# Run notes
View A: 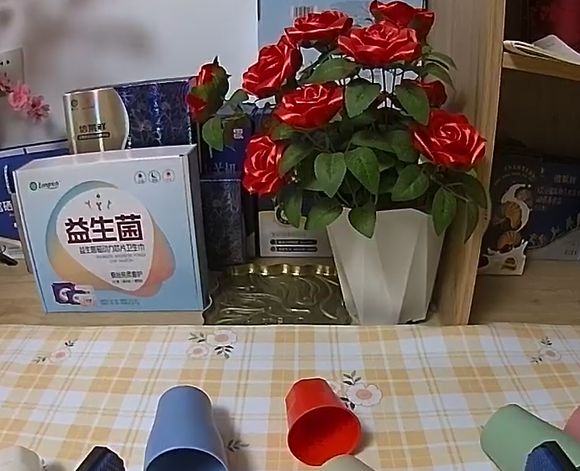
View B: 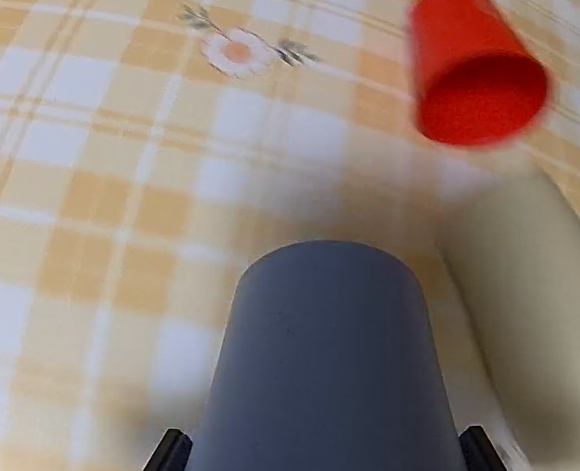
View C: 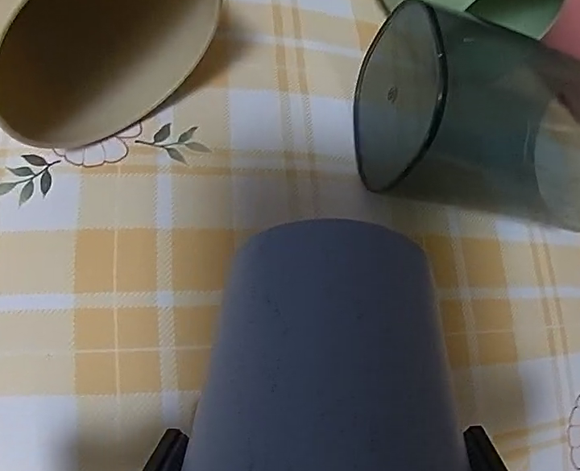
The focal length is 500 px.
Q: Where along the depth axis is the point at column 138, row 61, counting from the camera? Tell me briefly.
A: Estimated at 16 centimeters.
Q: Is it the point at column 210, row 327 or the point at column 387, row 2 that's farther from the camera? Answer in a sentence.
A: The point at column 387, row 2 is the more distant one.
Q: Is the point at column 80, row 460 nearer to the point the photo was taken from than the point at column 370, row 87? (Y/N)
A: Y
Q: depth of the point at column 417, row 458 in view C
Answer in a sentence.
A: Its depth is about 8 centimeters.
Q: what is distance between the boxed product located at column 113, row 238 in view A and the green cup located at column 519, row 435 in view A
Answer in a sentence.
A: My estimate is 57 centimeters.
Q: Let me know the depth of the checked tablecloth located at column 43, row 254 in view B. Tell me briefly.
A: Close to 16 centimeters.
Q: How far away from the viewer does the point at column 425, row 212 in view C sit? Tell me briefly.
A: Roughly 18 centimeters.
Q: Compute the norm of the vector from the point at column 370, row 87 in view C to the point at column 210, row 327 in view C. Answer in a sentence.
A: I'd say 10 centimeters.
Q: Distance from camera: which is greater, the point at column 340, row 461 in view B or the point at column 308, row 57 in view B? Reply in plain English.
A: The point at column 308, row 57 in view B, by depth.
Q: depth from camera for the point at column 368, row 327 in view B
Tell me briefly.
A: Somewhere near 10 centimeters.
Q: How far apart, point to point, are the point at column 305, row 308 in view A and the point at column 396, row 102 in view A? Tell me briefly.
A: ~36 centimeters
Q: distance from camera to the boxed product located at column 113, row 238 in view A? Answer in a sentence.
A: That's 68 centimeters.
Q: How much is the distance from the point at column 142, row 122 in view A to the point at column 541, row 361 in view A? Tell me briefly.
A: ~66 centimeters
